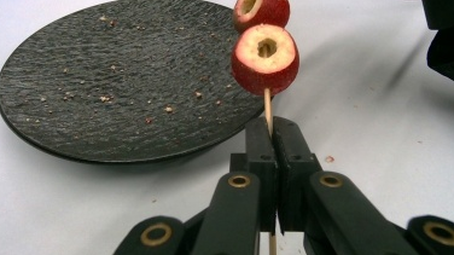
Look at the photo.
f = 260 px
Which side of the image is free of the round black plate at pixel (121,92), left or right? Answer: right
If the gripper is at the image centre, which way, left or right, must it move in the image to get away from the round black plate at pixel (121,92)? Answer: right
